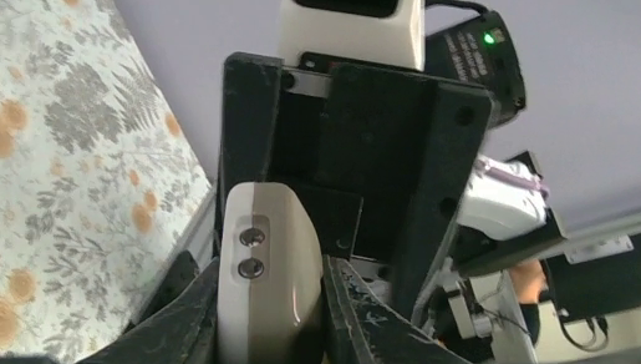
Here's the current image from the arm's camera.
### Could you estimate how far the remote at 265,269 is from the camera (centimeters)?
10.6cm

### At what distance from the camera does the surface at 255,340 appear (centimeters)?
9.8cm

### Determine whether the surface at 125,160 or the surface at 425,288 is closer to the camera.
the surface at 425,288

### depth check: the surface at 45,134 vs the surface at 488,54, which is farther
the surface at 45,134

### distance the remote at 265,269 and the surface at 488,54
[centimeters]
20.7cm

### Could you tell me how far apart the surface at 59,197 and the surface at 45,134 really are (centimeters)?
6.9cm

